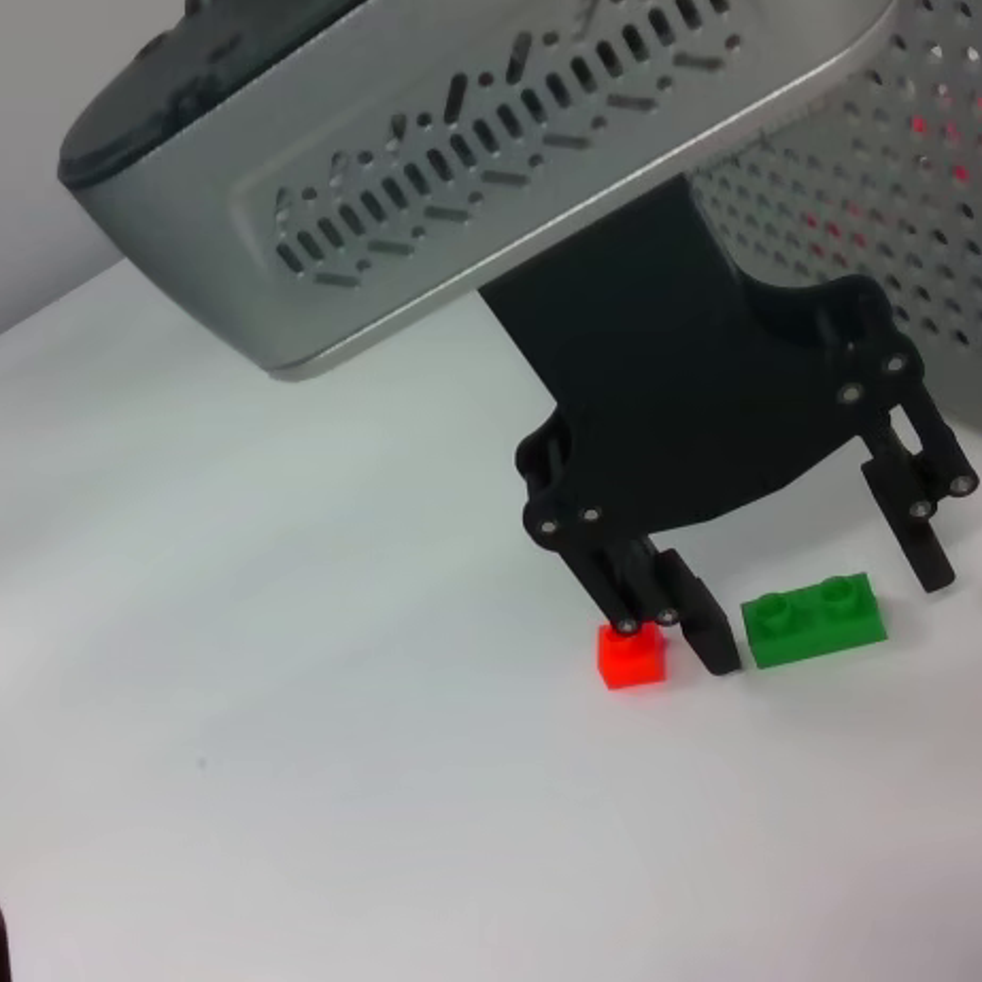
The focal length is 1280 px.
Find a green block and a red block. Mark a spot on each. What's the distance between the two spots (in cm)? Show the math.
Green block: pixel (813, 617), depth ≈ 32.1 cm
Red block: pixel (632, 655), depth ≈ 33.6 cm
Offset in the image plane ≈ 4.3 cm
Depth offset = 33.6 - 32.1 = 1.5 cm
Total distance = sqrt(offset in the image plane^2 + depth offset^2) = sqrt(4.3^2 + 1.5^2) = 4.6 cm
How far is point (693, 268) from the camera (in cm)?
22.9
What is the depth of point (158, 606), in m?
0.469
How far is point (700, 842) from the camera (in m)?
0.298
